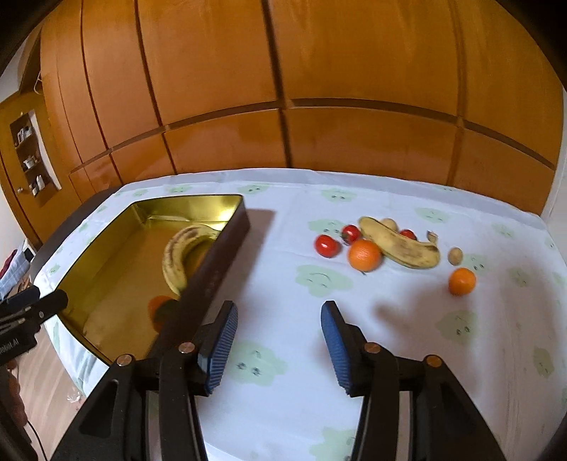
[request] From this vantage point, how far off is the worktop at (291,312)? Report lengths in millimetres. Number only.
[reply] 226
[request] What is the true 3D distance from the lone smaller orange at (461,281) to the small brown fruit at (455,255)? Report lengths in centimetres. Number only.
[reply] 5.1
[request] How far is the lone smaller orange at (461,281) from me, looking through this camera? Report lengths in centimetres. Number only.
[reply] 18.8
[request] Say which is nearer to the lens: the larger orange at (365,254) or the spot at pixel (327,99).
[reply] larger orange at (365,254)
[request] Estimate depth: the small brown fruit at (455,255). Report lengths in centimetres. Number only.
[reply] 22.3
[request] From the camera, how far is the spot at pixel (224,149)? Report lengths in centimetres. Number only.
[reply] 51.5
